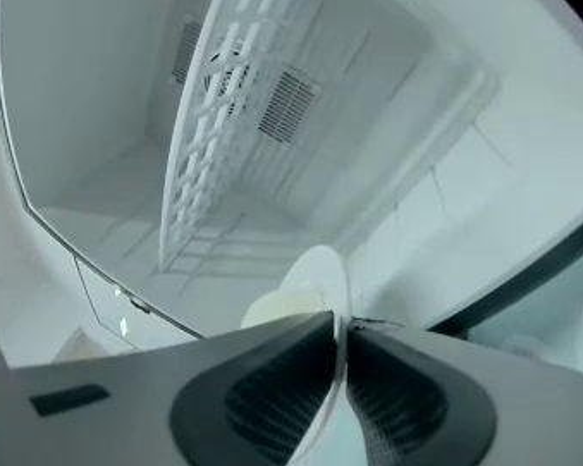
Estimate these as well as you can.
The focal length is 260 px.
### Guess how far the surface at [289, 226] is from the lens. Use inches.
16.5 inches

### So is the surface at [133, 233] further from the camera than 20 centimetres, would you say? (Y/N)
Y

